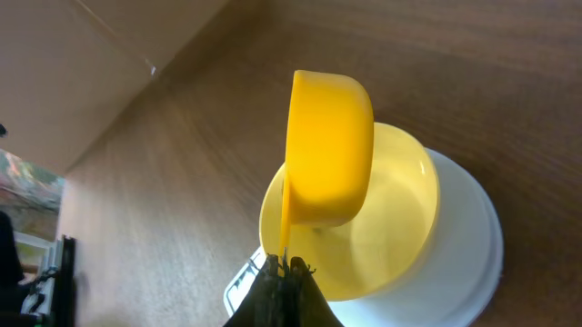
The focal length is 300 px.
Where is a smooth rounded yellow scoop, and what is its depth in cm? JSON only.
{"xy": [330, 127], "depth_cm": 10.4}
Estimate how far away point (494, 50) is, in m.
0.280
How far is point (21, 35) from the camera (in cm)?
66.3
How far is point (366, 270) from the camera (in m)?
0.194
